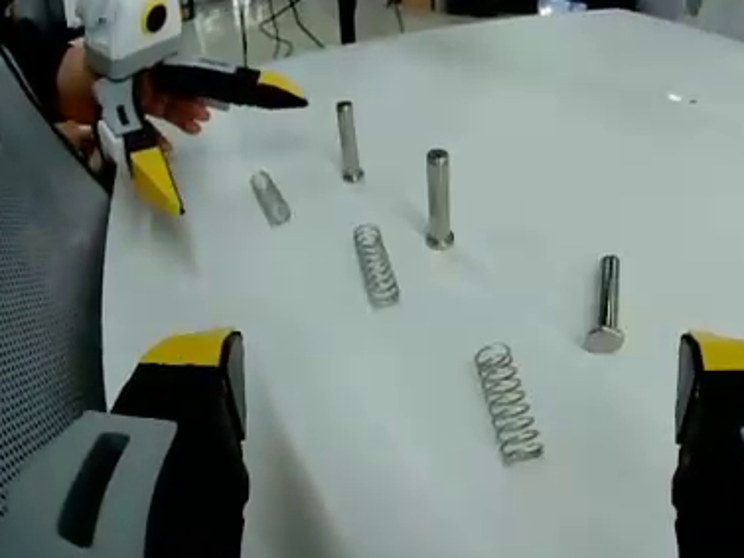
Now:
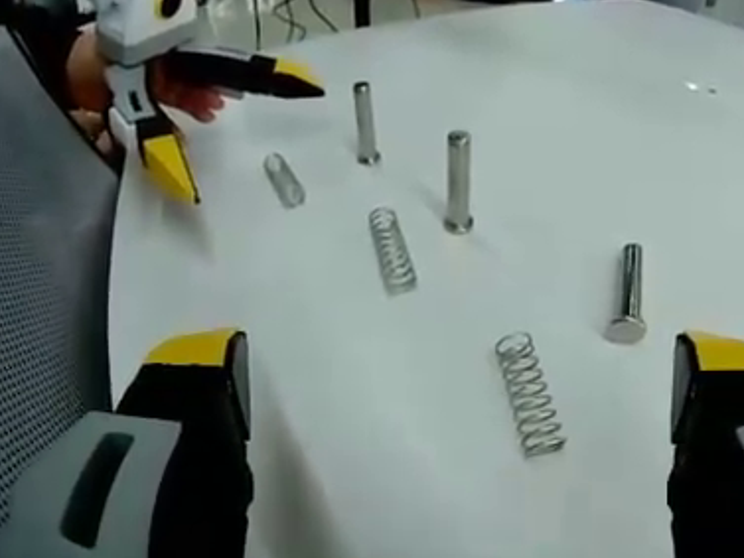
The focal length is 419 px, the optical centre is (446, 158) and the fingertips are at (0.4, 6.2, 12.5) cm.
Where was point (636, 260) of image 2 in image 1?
[614, 271]
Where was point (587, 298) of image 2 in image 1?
[566, 309]
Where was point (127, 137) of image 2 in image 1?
[115, 149]
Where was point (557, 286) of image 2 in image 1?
[536, 298]
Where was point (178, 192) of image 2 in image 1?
[164, 203]
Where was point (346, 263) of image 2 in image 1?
[331, 277]
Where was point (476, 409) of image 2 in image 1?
[460, 418]
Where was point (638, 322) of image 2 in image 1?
[615, 332]
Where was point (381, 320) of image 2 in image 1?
[368, 333]
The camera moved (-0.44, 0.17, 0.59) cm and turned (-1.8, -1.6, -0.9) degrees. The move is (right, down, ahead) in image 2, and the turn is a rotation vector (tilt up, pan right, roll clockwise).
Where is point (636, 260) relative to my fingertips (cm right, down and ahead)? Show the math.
Match in image 1: (614, 271)
Lens distortion: too large to triangulate
Estimated depth ≈ 19.6 cm
Right of the camera ≈ 9.8 cm
Down from the camera ≈ 5.3 cm
Offset = (right, down, depth) - fingertips = (9.8, 5.3, 19.6) - (0.4, 6.2, 12.5) = (9.4, -0.9, 7.1) cm
Would the fingertips close on that exact spot? no
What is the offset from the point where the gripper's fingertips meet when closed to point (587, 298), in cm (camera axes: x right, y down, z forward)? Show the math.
Match in image 1: (566, 309)
Lens distortion: too large to triangulate
Estimated depth ≈ 18.9 cm
Right of the camera ≈ 6.9 cm
Down from the camera ≈ 6.9 cm
Offset = (right, down, depth) - fingertips = (6.9, 6.9, 18.9) - (0.4, 6.2, 12.5) = (6.5, 0.7, 6.4) cm
Would the fingertips close on that exact spot? no
